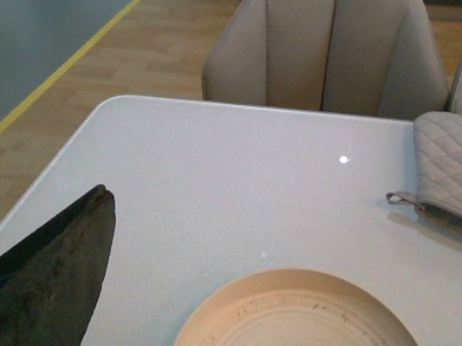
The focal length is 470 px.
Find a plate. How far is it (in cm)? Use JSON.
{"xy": [274, 326], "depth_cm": 44.6}
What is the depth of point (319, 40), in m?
0.881
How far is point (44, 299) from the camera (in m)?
0.073
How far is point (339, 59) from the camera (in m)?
0.884
